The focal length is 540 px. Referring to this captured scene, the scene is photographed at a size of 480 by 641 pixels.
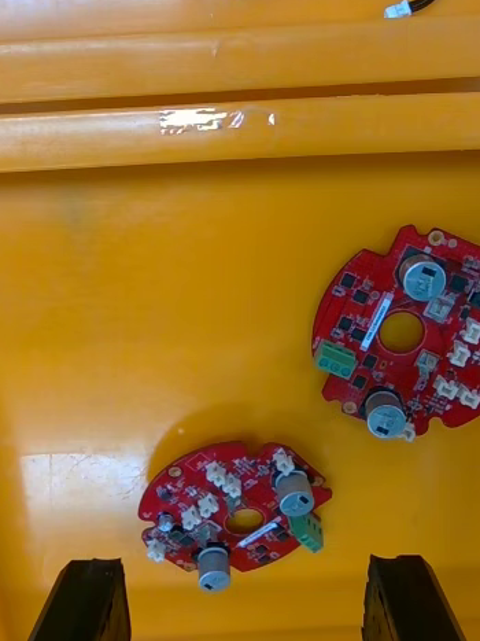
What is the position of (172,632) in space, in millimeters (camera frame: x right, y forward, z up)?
(-39, 309, -180)

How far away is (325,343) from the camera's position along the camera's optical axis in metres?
0.236

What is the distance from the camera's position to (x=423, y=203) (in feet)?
0.715

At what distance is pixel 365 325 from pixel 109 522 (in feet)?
0.542

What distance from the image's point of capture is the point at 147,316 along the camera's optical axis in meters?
0.235

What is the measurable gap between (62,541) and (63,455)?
55 millimetres

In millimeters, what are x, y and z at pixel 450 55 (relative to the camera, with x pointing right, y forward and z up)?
(56, 140, 70)

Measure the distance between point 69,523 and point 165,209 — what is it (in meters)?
0.171

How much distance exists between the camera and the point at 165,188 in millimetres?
215

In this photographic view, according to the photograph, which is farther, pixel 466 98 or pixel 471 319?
pixel 471 319

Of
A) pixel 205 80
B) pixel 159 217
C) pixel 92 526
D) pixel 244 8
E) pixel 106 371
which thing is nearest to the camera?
pixel 205 80

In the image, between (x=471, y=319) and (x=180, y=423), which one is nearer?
(x=471, y=319)

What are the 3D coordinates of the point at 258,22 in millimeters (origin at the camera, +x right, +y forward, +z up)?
(7, 194, 108)

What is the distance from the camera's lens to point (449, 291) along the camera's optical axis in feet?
0.731

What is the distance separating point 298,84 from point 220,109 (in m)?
0.022

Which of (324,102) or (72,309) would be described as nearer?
(324,102)

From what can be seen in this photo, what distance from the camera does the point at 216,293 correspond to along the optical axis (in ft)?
0.760

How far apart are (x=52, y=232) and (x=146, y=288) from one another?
0.044 meters

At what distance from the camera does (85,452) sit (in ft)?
0.858

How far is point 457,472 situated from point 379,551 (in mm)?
62

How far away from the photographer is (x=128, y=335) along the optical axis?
0.239 m

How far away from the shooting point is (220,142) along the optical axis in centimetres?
14.6

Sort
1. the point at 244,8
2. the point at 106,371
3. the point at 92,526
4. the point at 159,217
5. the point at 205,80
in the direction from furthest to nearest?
the point at 92,526
the point at 106,371
the point at 159,217
the point at 244,8
the point at 205,80
